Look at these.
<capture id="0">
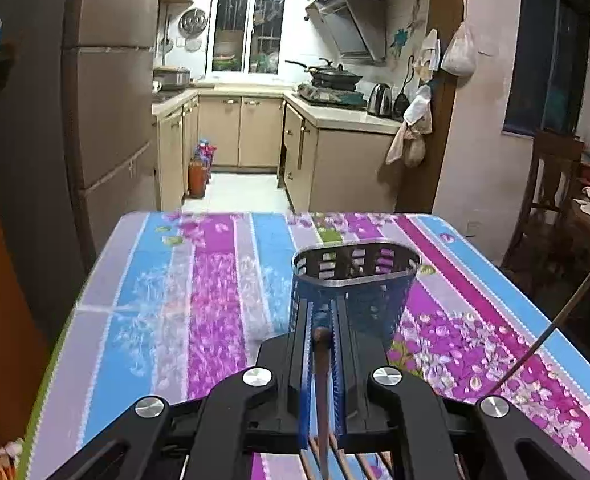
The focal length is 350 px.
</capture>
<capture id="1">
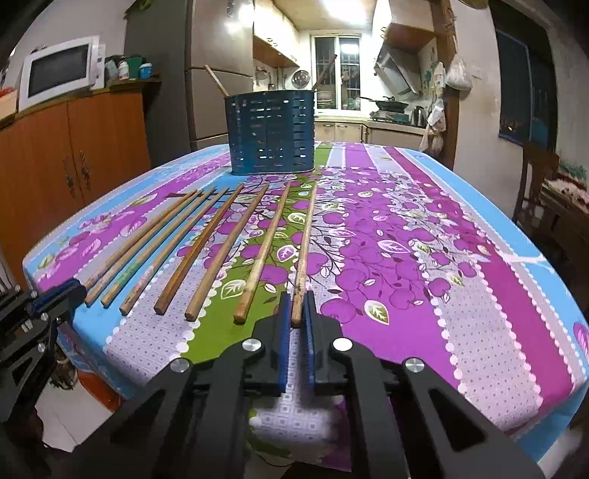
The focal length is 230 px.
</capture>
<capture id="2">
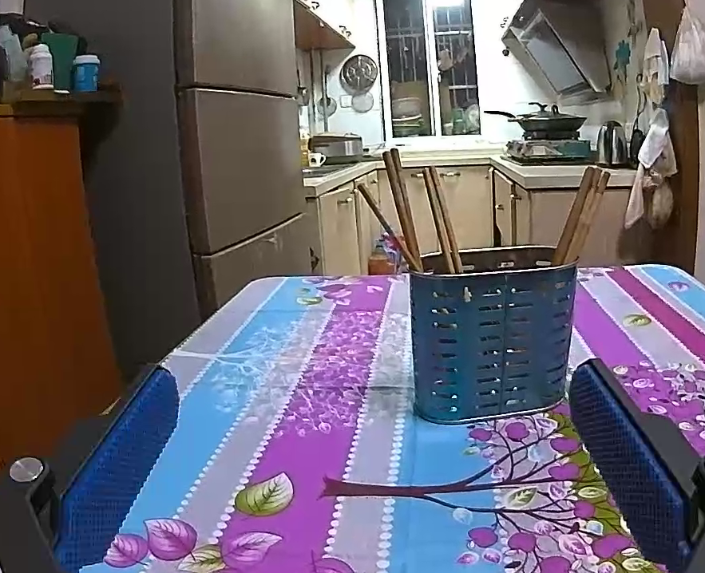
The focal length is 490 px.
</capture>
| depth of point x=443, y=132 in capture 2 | 370.0 centimetres |
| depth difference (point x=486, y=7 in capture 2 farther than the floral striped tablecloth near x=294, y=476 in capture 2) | 286.5 centimetres |
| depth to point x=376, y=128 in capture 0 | 176.4 centimetres |
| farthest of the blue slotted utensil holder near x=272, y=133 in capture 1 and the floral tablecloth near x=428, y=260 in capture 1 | the blue slotted utensil holder |
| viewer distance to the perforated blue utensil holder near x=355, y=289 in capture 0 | 35.5 centimetres |
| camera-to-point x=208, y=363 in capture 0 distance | 41.3 centimetres |
